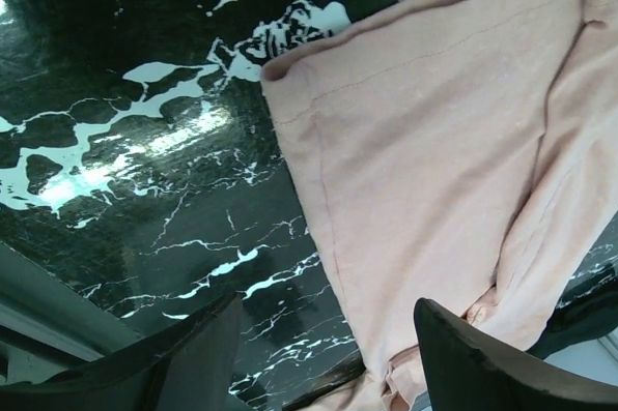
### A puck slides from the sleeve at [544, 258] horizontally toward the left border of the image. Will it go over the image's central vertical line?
yes

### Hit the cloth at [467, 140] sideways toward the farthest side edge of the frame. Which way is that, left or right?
left

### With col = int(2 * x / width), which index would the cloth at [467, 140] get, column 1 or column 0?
column 1

